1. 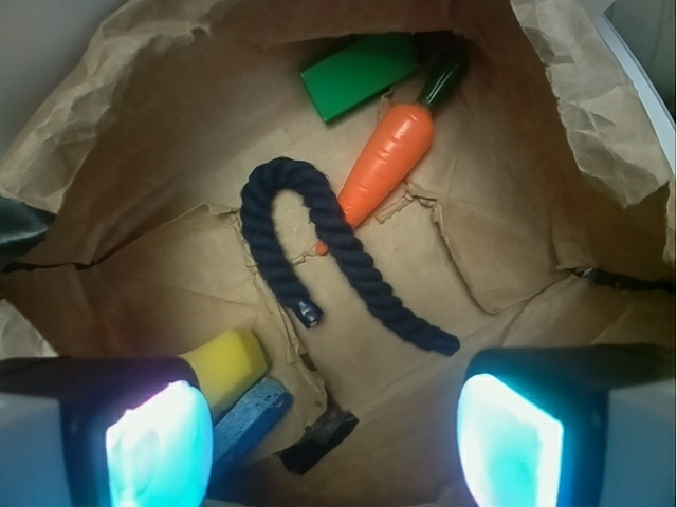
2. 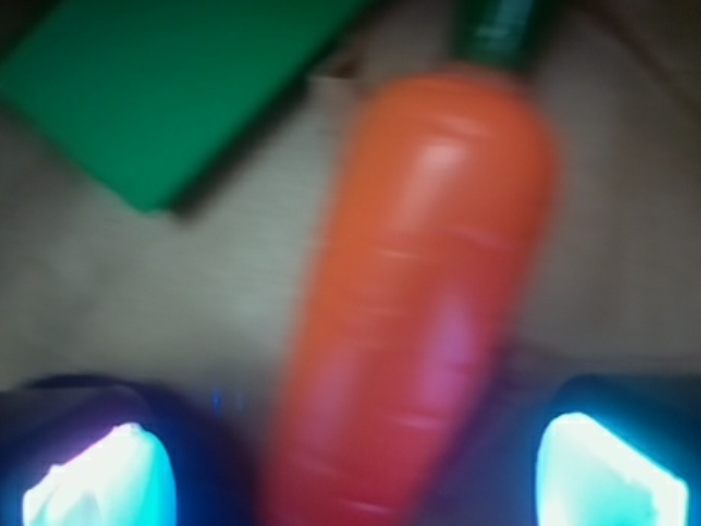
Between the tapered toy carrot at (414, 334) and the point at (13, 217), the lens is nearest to the tapered toy carrot at (414, 334).
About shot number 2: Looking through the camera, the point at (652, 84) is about eight centimetres away.
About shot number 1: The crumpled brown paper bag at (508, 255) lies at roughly twenty centimetres from the camera.
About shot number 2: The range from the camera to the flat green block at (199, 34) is seven centimetres.
